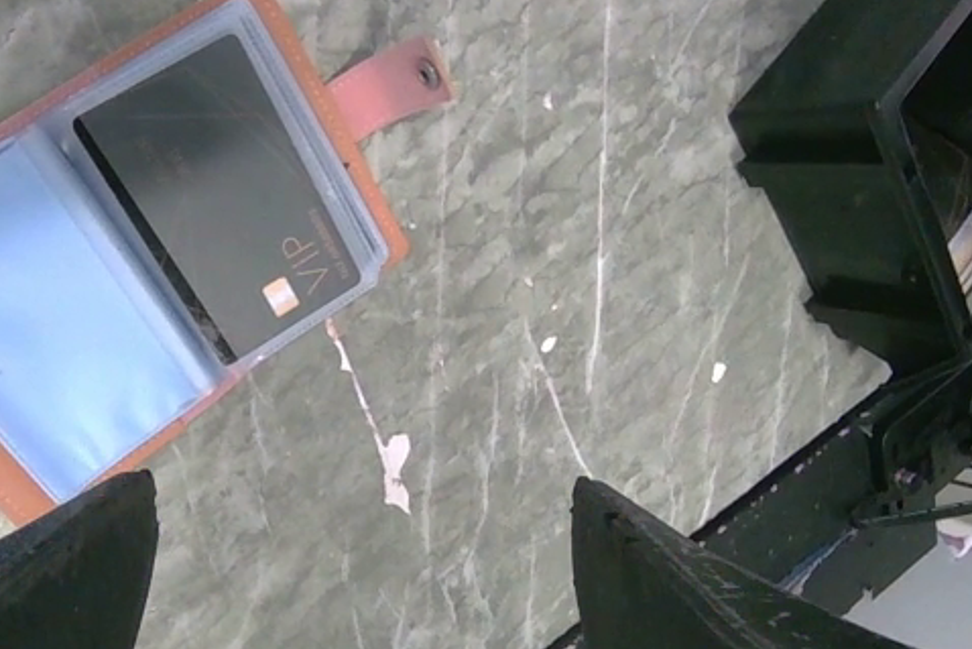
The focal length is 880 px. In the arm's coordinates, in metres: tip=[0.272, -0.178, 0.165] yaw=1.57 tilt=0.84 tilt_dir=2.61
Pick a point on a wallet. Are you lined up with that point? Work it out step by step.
Wallet: at (84, 271)
Spot straight below the gripper: (148, 368)
Gap right in the image ≈ -0.018 m
Gap up in the image ≈ 0.030 m
Image right, in the arm's axes = (cos(yaw), sin(yaw)) = (cos(1.57), sin(1.57)) = (0.001, 1.000)
Image up, in the arm's axes = (-sin(yaw), cos(yaw)) = (-1.000, 0.001)
Move = gap right * image right + gap up * image up = -0.018 * (0.001, 1.000) + 0.030 * (-1.000, 0.001) = (-0.030, -0.018) m
Target = tip + move = (0.272, -0.178) + (-0.030, -0.018) = (0.242, -0.196) m
Length of the move = sqrt((-0.030)^2 + (-0.018)^2) = 0.035 m
Lined up (within 0.02 m)? 0.035 >= 0.02, so no
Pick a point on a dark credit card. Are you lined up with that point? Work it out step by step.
Dark credit card: at (192, 149)
Spot straight below the gripper: (148, 368)
Gap right in the image ≈ 0.013 m
Gap up in the image ≈ 0.065 m
Image right, in the arm's axes = (cos(yaw), sin(yaw)) = (cos(1.57), sin(1.57)) = (0.001, 1.000)
Image up, in the arm's axes = (-sin(yaw), cos(yaw)) = (-1.000, 0.001)
Move = gap right * image right + gap up * image up = 0.013 * (0.001, 1.000) + 0.065 * (-1.000, 0.001) = (-0.065, 0.013) m
Target = tip + move = (0.272, -0.178) + (-0.065, 0.013) = (0.207, -0.165) m
Length of the move = sqrt((-0.065)^2 + 0.013^2) = 0.066 m
Lined up (within 0.02 m)? 0.066 >= 0.02, so no
